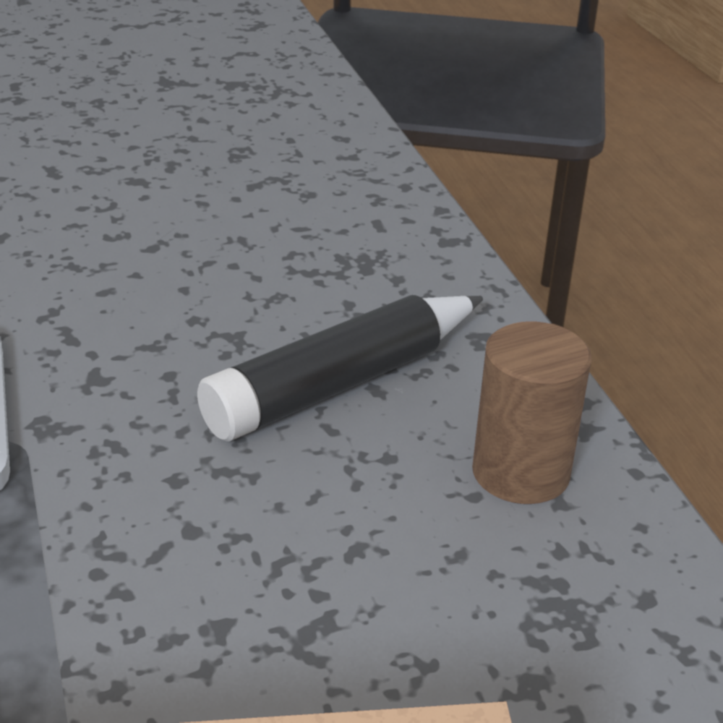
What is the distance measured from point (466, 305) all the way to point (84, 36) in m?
0.28

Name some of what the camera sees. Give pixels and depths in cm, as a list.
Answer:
- marker (327, 363): 33.3 cm

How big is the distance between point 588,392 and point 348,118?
19.6cm

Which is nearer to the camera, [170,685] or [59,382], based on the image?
[170,685]

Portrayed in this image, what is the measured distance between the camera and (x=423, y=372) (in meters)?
0.36

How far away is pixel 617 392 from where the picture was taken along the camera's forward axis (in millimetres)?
1880

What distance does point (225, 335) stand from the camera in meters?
0.37

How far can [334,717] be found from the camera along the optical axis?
0.17 meters

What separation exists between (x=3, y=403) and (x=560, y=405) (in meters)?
0.15

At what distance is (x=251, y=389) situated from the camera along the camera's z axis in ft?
1.05

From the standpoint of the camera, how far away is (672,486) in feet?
1.05

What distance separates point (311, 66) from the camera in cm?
54.0

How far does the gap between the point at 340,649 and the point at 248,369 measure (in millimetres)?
86

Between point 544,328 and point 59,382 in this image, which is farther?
point 59,382

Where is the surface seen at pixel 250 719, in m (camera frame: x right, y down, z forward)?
(-0.015, 0.049, 0.165)

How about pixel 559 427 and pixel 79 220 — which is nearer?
pixel 559 427

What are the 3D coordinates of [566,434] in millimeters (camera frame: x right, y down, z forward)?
(51, 18, 301)

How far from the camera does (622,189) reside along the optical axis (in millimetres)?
2431
